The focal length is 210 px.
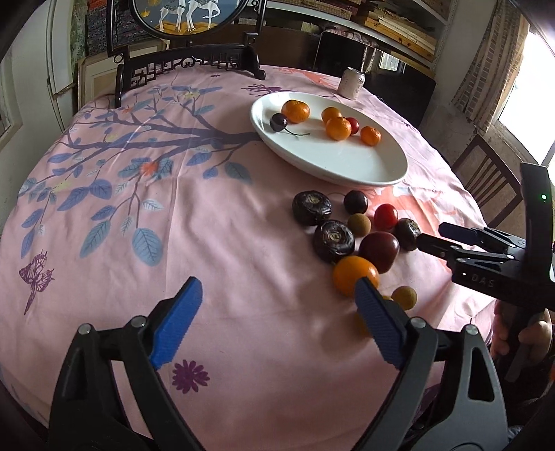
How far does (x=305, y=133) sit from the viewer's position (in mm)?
310

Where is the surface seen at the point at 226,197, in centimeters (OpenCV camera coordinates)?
(-5.2, -2.3, 21.0)

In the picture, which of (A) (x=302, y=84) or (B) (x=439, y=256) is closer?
(B) (x=439, y=256)

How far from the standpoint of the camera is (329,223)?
0.193m

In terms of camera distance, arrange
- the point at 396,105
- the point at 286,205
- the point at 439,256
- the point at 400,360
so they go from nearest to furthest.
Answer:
the point at 400,360
the point at 439,256
the point at 286,205
the point at 396,105

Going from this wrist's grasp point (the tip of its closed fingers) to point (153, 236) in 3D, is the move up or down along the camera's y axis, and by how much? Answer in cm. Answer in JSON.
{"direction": "up", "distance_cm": 2.0}

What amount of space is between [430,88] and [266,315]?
5.874 ft

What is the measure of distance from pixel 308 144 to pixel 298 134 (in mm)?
27

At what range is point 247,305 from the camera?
15.1cm

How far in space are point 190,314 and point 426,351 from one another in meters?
0.104

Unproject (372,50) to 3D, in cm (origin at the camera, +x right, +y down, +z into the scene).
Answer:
(118.3, -212.0, 183.0)

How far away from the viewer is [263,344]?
134mm

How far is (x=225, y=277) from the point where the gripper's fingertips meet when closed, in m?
0.053

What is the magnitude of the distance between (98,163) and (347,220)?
332mm

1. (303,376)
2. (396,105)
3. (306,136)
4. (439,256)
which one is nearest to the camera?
(303,376)

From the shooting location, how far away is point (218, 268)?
0.542ft

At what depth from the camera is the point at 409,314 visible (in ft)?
0.542

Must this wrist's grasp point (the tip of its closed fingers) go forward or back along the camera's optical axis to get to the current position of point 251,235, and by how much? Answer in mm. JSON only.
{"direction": "forward", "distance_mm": 60}

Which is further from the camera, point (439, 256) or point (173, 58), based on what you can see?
point (173, 58)

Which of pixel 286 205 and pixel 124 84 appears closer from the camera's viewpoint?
pixel 286 205

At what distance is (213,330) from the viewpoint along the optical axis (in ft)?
0.440

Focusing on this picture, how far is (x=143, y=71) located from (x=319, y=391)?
2.079ft

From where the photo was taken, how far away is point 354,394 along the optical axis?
0.113 m

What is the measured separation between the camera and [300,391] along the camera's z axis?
0.113m

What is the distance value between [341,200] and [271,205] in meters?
0.084

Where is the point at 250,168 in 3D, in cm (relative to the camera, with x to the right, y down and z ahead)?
(-3.2, -6.1, 24.4)

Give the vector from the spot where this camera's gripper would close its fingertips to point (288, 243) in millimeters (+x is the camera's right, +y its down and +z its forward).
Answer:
(10, -14, 63)
